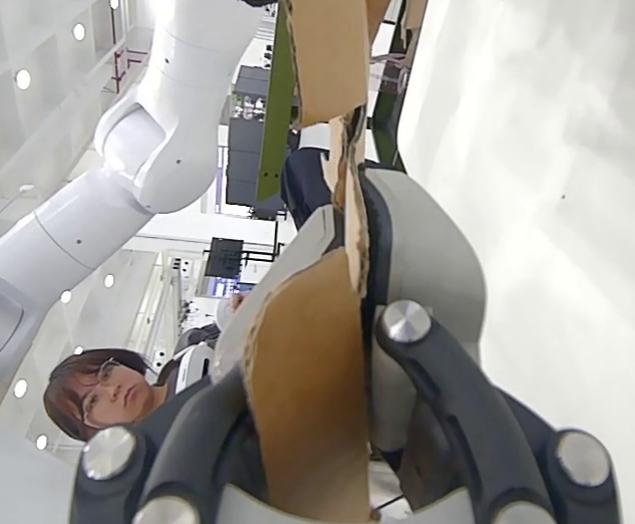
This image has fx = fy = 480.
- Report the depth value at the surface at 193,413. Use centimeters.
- 7.9 centimeters
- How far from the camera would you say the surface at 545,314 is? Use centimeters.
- 29.1 centimeters
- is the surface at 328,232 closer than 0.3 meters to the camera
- yes
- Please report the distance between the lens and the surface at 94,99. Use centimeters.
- 662.6 centimeters
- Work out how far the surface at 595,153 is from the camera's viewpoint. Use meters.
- 0.241 meters
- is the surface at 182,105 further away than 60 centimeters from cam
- no
